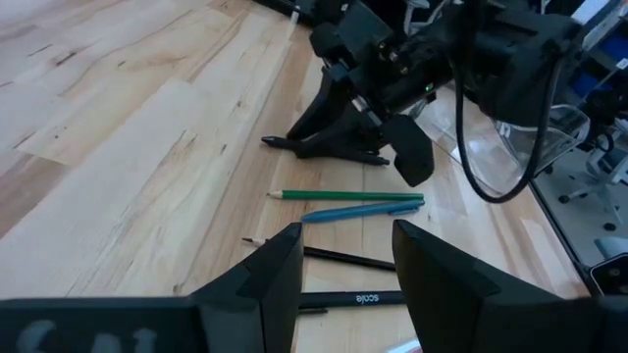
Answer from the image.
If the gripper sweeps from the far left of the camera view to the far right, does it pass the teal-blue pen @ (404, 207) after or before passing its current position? after
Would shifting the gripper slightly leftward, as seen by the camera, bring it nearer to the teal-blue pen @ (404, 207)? no
